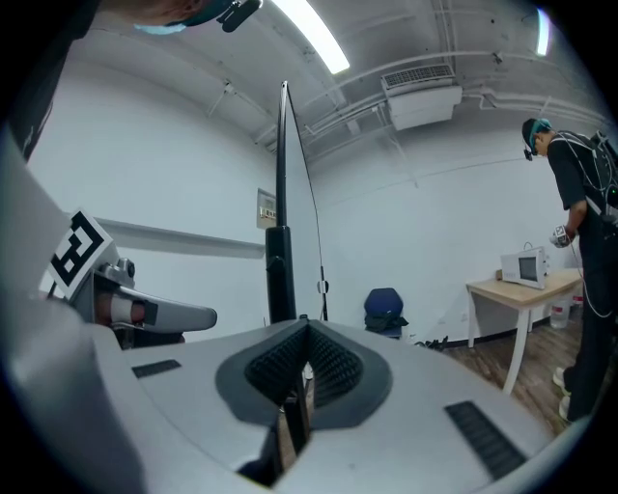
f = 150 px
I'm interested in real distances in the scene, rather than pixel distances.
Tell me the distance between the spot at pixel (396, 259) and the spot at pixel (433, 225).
0.64 m.
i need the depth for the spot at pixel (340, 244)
2.15 m.
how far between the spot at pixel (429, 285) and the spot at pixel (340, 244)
1.31 m.
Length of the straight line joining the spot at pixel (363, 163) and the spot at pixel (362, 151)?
0.24 m.
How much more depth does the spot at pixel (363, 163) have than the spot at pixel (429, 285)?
0.62 m.
